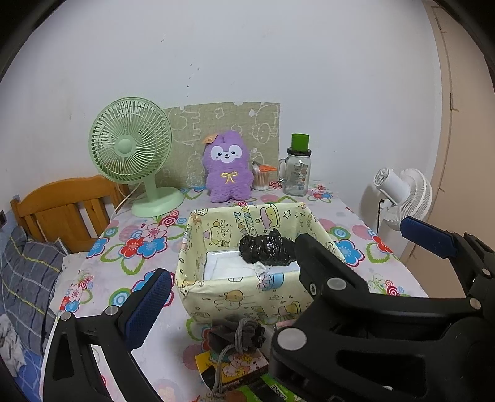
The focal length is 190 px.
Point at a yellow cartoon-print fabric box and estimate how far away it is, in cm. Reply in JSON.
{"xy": [267, 296], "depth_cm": 20.0}
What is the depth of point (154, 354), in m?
0.18
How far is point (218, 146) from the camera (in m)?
0.54
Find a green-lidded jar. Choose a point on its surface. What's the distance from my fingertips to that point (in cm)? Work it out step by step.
Where the fingertips would meet: pixel (249, 265), depth: about 13.1 cm
Green-lidded jar: pixel (294, 177), depth: about 54.6 cm
Forward = object depth - fingertip depth = 54.6 - 13.1 = 41.5 cm
Right of the fingertips: about 13.4 cm
Down from the fingertips: about -14.7 cm
Straight-line distance = sqrt(forward^2 + right^2 + down^2) = sqrt(41.5^2 + 13.4^2 + (-14.7)^2) = 46.0 cm
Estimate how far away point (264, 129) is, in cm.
59.4
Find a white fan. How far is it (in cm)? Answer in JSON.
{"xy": [406, 190], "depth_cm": 57.6}
